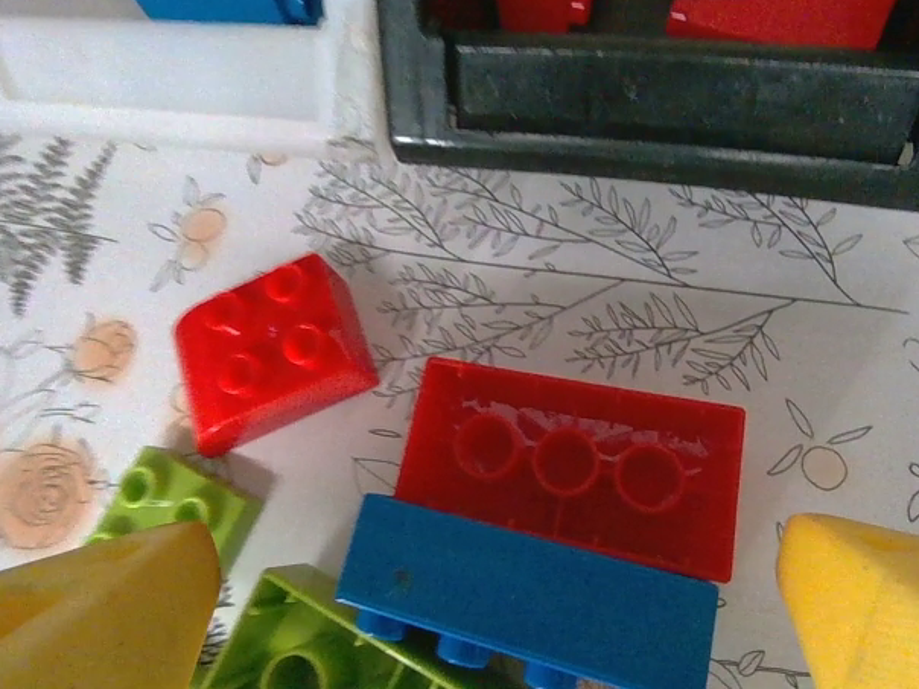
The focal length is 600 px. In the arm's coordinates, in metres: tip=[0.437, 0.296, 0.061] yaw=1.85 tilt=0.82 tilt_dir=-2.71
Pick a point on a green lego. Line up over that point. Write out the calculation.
Green lego: pixel (295, 639)
Where the gripper would land: (507, 550)
Gap right in the picture ≈ -0.048 m
Gap up in the picture ≈ -0.016 m
Picture right, in the arm's axes = (cos(yaw), sin(yaw)) = (cos(1.85), sin(1.85)) = (-0.276, 0.961)
Picture up, in the arm's axes = (-sin(yaw), cos(yaw)) = (-0.961, -0.276)
Move = gap right × picture right + gap up × picture up = -0.048 × (-0.276, 0.961) + (-0.016) × (-0.961, -0.276) = (0.029, -0.042) m
New position = tip + move = (0.437, 0.296) + (0.029, -0.042) = (0.466, 0.254) m
Distance to move = √(0.029² + (-0.042)²) = 0.051 m
Lined up before the move (within 0.02 m)? 0.051 ≥ 0.02, so no
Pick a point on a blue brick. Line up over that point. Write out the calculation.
Blue brick: pixel (572, 612)
Where the gripper would land: (507, 550)
Gap right in the picture ≈ 0.011 m
Gap up in the picture ≈ -0.009 m
Picture right, in the arm's axes = (cos(yaw), sin(yaw)) = (cos(1.85), sin(1.85)) = (-0.276, 0.961)
Picture up, in the arm's axes = (-sin(yaw), cos(yaw)) = (-0.961, -0.276)
Move = gap right × picture right + gap up × picture up = 0.011 × (-0.276, 0.961) + (-0.009) × (-0.961, -0.276) = (0.006, 0.013) m
New position = tip + move = (0.437, 0.296) + (0.006, 0.013) = (0.443, 0.309) m
Distance to move = √(0.006² + 0.013²) = 0.014 m
Lined up before the move (within 0.02 m)? 0.014 < 0.02, so yes
